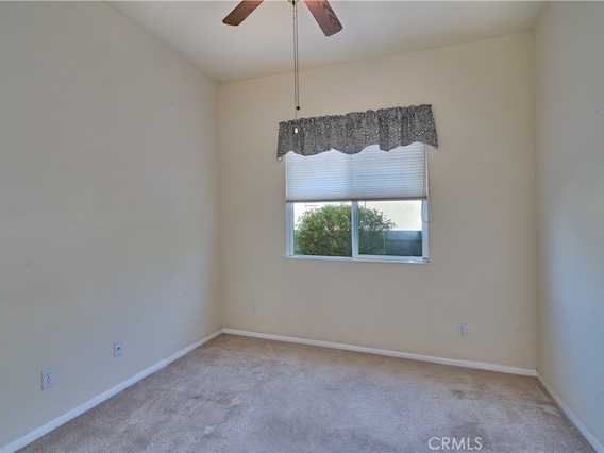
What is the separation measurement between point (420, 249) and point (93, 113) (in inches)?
117

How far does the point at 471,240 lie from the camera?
9.13 ft

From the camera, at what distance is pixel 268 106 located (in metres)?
3.44

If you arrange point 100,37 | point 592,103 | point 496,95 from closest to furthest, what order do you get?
1. point 592,103
2. point 100,37
3. point 496,95

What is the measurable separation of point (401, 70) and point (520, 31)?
0.96 m

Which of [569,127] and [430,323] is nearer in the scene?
[569,127]

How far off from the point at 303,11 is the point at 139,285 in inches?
101

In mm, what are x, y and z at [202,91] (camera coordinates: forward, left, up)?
(3362, 1092, 1477)

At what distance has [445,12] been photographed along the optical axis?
2367 mm

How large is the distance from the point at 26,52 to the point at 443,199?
324 centimetres

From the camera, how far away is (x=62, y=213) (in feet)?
6.60

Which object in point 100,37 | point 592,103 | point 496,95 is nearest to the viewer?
point 592,103

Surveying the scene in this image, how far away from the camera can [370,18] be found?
244 cm

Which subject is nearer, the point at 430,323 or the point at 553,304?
the point at 553,304

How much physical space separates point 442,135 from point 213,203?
249cm

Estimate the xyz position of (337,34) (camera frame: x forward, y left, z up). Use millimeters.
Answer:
(2639, -304, 1644)

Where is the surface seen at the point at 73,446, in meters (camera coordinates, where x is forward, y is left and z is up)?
(1.78, 1.33, -1.28)

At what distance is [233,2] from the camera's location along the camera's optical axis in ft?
7.40

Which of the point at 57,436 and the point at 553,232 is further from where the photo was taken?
the point at 553,232

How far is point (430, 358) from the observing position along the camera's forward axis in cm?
290

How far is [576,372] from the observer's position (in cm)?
198

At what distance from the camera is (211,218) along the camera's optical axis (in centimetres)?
351

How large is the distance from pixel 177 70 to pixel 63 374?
271cm
